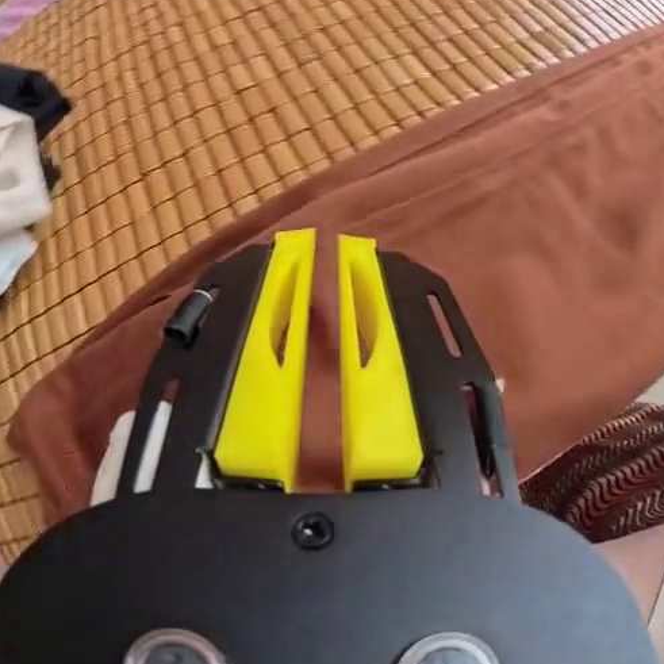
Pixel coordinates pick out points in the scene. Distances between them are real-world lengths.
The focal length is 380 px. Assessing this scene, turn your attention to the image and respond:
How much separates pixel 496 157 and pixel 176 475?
0.30 meters

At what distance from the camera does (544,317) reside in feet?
0.79

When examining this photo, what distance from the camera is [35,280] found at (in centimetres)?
30.0

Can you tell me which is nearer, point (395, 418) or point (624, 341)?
point (395, 418)

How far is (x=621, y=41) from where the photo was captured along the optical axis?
0.878 feet

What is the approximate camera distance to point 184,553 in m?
0.05

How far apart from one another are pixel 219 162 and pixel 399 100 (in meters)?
0.17

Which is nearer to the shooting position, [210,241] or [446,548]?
[446,548]

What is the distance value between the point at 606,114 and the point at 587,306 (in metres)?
0.19

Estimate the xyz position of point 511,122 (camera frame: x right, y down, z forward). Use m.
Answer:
(0.157, -0.170, 0.268)

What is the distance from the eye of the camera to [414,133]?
11.02 inches

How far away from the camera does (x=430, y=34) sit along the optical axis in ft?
0.98

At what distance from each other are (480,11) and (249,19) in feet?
0.86

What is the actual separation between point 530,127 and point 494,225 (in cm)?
10.8

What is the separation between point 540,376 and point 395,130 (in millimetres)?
226

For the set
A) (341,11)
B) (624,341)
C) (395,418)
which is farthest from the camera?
(341,11)

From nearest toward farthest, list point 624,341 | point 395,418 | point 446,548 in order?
1. point 446,548
2. point 395,418
3. point 624,341

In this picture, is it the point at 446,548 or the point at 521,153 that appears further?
the point at 521,153

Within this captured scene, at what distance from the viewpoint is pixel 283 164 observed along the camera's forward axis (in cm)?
29.3

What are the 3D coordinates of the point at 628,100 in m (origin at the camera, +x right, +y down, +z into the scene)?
(0.300, -0.206, 0.258)

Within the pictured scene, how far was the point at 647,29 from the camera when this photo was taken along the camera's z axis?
0.27 m

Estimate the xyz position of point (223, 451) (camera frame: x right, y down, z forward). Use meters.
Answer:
(-0.020, 0.023, 0.069)

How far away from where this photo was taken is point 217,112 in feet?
0.99
